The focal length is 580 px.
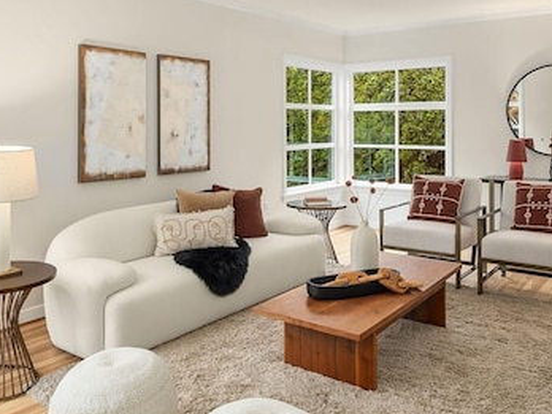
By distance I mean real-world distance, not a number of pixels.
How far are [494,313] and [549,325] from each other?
1.29 feet

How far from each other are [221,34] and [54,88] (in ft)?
6.13

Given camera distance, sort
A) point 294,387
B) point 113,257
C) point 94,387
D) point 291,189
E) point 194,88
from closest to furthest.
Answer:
point 94,387
point 294,387
point 113,257
point 194,88
point 291,189

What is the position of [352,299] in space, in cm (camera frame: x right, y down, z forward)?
(43, 51, 318)

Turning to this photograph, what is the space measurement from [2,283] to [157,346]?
95cm

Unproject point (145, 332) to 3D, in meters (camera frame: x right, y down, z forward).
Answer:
(-0.76, 0.73, 3.39)

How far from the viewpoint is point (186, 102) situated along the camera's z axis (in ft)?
17.0

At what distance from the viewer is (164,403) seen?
2.23 m

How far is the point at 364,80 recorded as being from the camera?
741cm

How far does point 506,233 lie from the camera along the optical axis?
177 inches

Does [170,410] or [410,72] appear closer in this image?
[170,410]

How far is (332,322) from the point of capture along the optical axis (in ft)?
9.28

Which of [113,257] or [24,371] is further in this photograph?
[113,257]

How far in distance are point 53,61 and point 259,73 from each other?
2317 millimetres

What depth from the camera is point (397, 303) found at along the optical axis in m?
3.09

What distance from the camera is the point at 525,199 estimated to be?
4673mm

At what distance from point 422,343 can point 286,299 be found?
92 cm

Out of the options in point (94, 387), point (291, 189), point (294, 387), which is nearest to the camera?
point (94, 387)

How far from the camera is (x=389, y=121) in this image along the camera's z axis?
23.8 feet

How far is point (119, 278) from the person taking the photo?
3377 mm

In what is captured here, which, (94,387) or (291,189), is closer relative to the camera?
(94,387)

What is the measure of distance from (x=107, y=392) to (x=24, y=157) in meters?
1.61

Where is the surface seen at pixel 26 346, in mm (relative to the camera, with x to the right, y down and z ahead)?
(-1428, 805, 3379)
